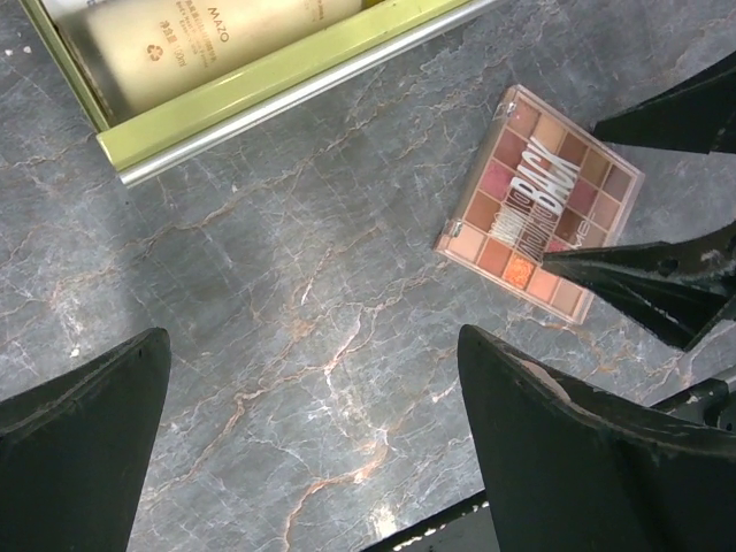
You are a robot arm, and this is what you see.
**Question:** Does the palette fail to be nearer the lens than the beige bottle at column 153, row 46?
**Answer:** yes

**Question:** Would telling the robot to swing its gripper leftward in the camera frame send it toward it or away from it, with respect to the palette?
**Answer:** away from it

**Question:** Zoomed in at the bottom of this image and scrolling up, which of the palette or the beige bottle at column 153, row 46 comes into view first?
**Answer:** the palette

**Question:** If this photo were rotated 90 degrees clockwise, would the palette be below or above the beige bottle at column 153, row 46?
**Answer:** below

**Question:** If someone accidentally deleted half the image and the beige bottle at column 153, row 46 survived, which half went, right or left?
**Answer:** right

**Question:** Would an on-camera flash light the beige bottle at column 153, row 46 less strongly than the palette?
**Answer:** no

